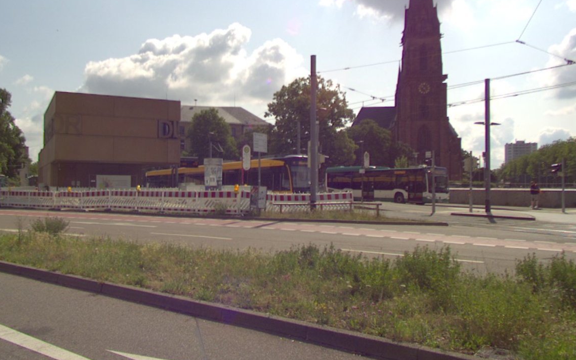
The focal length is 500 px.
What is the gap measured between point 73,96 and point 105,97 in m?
2.23

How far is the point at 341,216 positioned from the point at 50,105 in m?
26.0

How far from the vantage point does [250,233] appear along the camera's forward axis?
1477cm

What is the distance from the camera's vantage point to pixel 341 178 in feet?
154

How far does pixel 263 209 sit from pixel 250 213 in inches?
28.0

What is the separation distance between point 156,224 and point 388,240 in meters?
8.16

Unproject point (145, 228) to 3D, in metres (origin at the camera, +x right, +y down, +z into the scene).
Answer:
(-4.69, 1.56, 16.05)

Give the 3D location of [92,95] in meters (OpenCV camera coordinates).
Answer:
(-13.79, -5.81, 34.01)

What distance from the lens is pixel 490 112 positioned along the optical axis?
2895cm

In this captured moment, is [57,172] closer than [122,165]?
Yes

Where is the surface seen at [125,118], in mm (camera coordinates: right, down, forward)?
(-11798, -4338, 35195)

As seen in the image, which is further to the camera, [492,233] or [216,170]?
[216,170]

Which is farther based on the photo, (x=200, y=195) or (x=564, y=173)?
(x=564, y=173)

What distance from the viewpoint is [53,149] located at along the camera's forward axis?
32.6m

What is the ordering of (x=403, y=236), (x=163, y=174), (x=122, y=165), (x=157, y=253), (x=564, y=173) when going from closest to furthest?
1. (x=157, y=253)
2. (x=403, y=236)
3. (x=564, y=173)
4. (x=122, y=165)
5. (x=163, y=174)

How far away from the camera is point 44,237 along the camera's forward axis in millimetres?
10700

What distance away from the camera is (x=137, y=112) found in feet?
117

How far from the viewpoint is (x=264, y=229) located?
1588 cm

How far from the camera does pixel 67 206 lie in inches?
1063

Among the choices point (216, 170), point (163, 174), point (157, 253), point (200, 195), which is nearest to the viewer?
point (157, 253)

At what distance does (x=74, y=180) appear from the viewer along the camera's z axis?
1445 inches

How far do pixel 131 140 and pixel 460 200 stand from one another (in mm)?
29068

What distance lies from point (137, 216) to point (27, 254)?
45.2 feet
